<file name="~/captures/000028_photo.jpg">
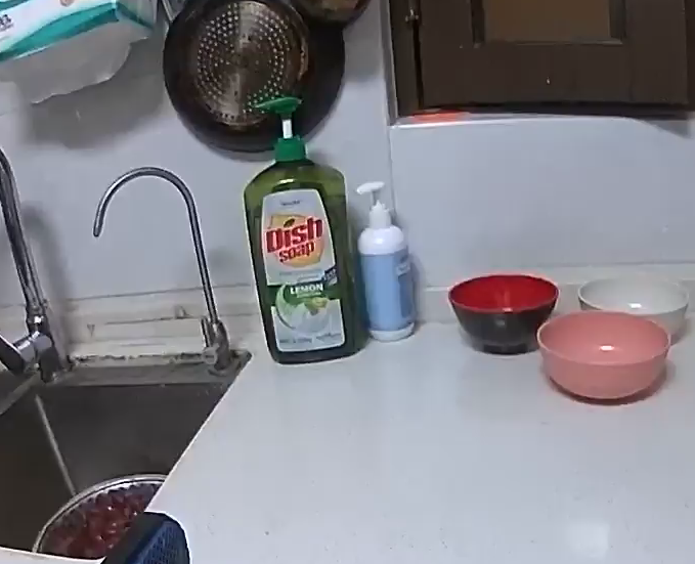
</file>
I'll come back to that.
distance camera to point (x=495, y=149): 714 millimetres
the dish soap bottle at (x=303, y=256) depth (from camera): 667 millimetres
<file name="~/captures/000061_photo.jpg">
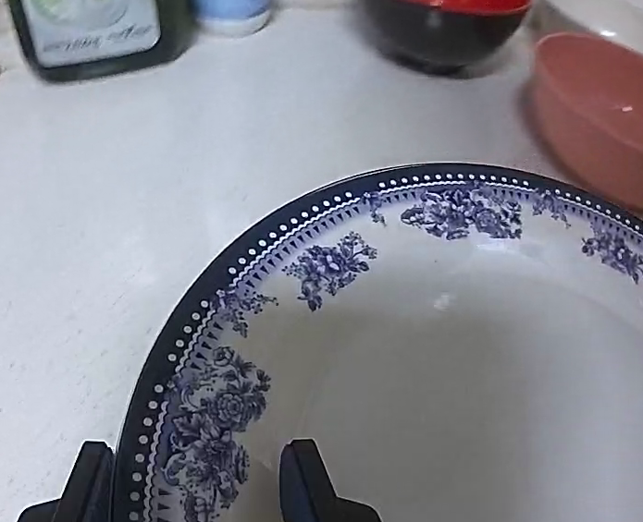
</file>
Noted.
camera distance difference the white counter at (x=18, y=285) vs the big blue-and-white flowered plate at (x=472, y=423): 64 millimetres
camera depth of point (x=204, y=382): 122 millimetres
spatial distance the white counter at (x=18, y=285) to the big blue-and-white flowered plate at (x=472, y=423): 188 millimetres
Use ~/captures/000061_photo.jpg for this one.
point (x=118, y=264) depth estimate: 230 millimetres
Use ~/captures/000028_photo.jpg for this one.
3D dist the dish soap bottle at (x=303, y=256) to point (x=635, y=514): 420 millimetres
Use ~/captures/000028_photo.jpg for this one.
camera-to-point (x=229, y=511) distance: 460 millimetres
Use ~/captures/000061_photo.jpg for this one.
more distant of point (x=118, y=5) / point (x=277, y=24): Point (x=277, y=24)
